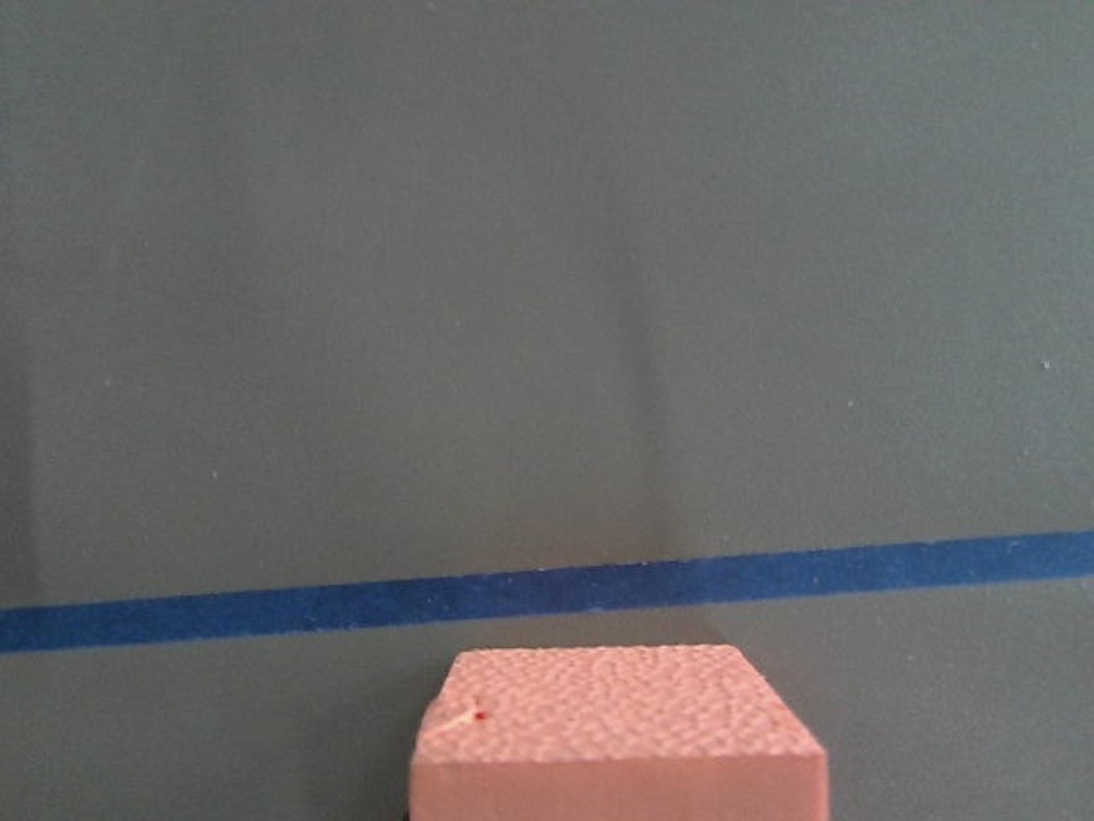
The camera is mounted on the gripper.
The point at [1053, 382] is 0.0 in above the table.
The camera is 6.8 in above the table.
